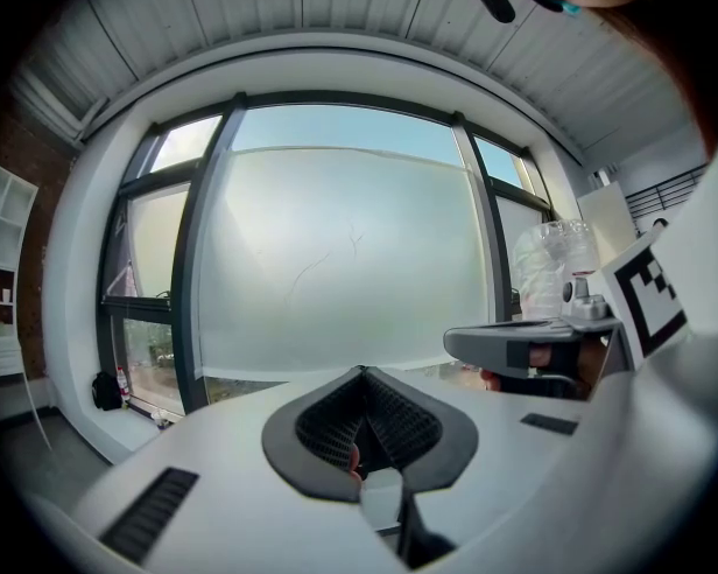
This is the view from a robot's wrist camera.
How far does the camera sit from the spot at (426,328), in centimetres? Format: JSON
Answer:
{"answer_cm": 86.3}
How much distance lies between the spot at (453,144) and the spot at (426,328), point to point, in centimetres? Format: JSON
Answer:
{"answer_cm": 135.7}
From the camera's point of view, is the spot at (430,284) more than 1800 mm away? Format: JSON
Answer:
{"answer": false}
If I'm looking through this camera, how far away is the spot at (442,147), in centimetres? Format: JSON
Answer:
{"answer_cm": 98.9}
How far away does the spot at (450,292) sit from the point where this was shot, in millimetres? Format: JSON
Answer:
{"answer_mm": 900}
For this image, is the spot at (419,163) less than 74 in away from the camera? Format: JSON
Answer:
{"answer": true}
